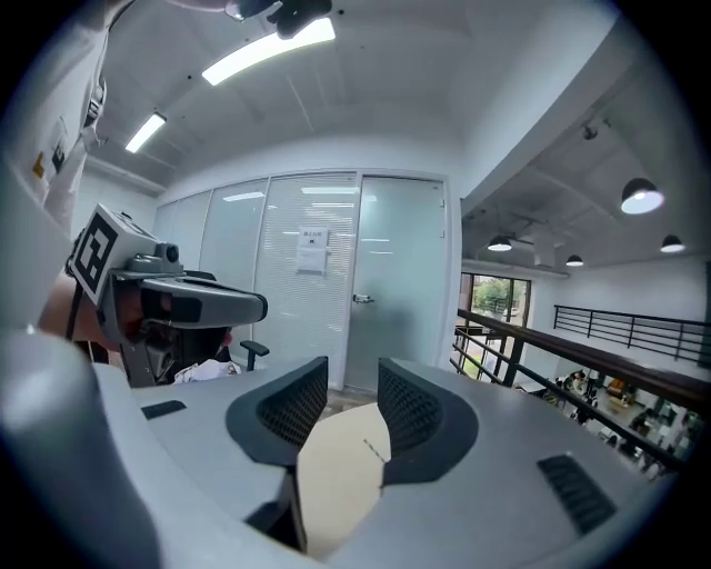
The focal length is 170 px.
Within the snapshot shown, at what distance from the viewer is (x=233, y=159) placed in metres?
1.881

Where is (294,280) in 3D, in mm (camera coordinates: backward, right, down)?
(-1729, -616, -8)

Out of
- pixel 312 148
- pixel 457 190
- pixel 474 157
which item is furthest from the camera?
pixel 312 148

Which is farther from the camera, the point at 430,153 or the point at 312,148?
the point at 312,148

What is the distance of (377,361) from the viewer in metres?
1.642

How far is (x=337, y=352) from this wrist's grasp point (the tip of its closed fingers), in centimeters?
172.2

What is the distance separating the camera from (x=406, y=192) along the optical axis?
1586 millimetres

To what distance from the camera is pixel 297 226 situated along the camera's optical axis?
1722 mm

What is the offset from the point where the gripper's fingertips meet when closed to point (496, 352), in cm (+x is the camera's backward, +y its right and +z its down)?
(-86.9, 107.5, 48.2)

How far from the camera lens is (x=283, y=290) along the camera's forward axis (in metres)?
1.750

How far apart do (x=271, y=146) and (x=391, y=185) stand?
172.4cm

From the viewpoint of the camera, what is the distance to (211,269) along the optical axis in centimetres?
191.4

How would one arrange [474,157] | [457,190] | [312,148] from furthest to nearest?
[312,148] > [457,190] > [474,157]

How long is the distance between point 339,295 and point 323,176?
1322 millimetres

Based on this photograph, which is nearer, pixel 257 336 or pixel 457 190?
pixel 457 190

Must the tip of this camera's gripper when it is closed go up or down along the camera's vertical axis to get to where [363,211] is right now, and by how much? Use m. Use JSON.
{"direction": "up", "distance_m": 0.767}

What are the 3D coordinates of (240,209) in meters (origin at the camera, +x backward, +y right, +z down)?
(-1.836, -1.450, -0.927)

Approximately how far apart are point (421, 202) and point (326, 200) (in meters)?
0.998

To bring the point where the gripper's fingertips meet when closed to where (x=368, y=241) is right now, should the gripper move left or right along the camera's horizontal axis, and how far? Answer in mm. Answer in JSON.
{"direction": "right", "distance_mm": 159}

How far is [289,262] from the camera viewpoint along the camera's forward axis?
1737 millimetres

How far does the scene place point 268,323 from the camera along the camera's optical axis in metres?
1.784

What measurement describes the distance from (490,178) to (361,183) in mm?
1223

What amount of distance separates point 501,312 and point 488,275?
157.6 cm

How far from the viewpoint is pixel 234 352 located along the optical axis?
1.856 meters

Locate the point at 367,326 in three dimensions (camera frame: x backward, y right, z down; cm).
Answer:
(-165.5, 14.2, 45.2)

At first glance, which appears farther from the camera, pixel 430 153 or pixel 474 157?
pixel 430 153

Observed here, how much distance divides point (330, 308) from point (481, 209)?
407.1 centimetres
